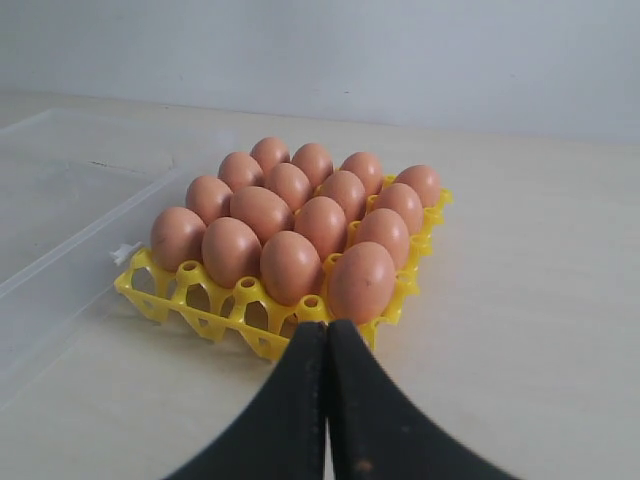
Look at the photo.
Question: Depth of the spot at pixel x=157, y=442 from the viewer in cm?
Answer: roughly 29 cm

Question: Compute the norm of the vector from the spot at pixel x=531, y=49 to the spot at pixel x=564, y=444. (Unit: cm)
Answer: roughly 48 cm

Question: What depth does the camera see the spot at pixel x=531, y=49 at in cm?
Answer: roughly 60 cm

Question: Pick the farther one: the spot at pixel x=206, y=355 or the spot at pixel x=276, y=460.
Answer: the spot at pixel x=206, y=355

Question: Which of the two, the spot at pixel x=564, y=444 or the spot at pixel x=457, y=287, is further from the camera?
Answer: the spot at pixel x=457, y=287

